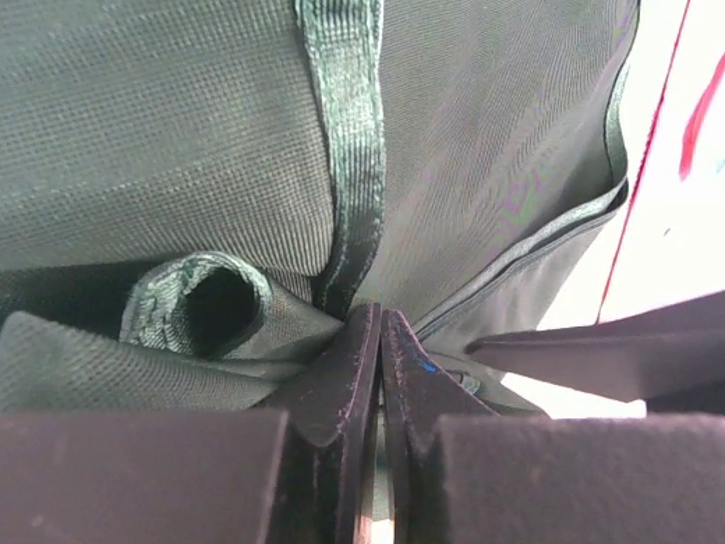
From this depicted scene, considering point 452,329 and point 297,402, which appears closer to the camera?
point 297,402

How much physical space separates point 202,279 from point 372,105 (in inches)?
1.86

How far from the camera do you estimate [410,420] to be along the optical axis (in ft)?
0.241

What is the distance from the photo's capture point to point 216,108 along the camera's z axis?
8.5cm

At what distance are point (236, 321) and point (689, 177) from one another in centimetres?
48.0

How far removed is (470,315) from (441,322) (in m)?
0.025

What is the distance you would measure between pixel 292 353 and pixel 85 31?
0.236ft

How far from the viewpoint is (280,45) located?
0.088 meters

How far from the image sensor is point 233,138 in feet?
0.289

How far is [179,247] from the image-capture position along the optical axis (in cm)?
9.1

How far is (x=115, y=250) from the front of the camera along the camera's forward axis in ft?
0.273

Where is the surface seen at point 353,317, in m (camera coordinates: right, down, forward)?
(-0.002, 0.011, 0.134)

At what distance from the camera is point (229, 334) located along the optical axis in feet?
0.347

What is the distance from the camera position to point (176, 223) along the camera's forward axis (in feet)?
0.289

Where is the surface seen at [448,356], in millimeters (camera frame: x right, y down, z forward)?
(34, 33, 217)

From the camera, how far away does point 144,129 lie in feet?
0.257

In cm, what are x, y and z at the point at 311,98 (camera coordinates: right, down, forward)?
(-0.9, -3.1, 9.7)

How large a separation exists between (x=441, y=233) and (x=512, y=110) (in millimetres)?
45

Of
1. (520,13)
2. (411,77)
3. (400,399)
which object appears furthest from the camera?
(520,13)

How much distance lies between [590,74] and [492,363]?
11.7 cm

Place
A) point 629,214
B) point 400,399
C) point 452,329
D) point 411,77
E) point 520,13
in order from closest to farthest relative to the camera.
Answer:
point 400,399 < point 411,77 < point 520,13 < point 452,329 < point 629,214

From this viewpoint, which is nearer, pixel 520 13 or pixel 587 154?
pixel 520 13

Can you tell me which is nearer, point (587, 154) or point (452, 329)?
point (452, 329)
